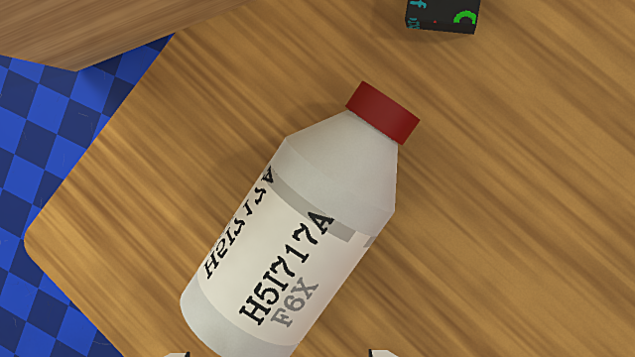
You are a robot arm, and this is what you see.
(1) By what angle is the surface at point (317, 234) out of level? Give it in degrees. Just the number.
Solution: 21
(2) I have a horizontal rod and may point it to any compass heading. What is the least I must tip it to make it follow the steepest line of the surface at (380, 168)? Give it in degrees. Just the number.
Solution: 53
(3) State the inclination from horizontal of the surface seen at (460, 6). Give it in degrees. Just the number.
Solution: 0
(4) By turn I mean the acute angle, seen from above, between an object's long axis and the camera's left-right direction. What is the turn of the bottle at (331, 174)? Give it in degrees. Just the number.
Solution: 55
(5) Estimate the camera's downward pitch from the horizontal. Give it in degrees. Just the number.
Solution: 77
